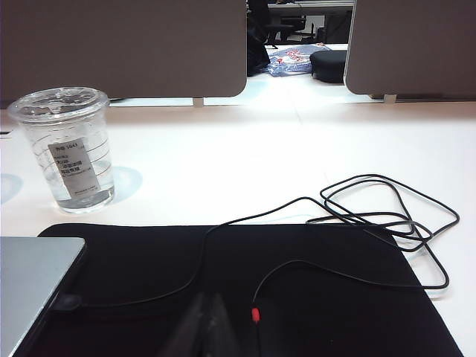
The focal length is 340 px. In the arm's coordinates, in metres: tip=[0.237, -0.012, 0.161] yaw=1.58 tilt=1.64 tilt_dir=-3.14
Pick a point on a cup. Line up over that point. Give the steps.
Cup: at (62, 120)
Going straight down, the gripper lands: below the picture
Offset right in the picture ~ -0.171 m
Offset up in the picture ~ 0.247 m
Picture right, in the arm's axes = (cos(yaw), sin(yaw)) = (cos(1.58), sin(1.58)) = (-0.009, 1.000)
Picture up, in the arm's axes = (-sin(yaw), cos(yaw)) = (-1.000, -0.009)
Move = offset right * picture right + offset up * picture up = -0.171 * (-0.009, 1.000) + 0.247 * (-1.000, -0.009) = (-0.245, -0.173) m
Target = tip + move = (0.237, -0.012) + (-0.245, -0.173) = (-0.008, -0.185) m
Length of the move = sqrt((-0.245)**2 + (-0.173)**2) = 0.300 m
Lined up before the move (within 0.02 m)? 0.300 >= 0.02, so no
